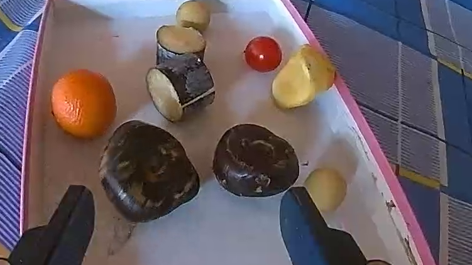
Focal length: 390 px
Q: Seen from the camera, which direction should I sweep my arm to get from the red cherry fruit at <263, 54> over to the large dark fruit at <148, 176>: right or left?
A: left
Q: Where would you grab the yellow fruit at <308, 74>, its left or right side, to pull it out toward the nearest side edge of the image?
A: right
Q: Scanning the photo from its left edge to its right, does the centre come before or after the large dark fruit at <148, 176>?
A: after
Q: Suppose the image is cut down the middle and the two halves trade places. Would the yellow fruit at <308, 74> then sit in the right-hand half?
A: no
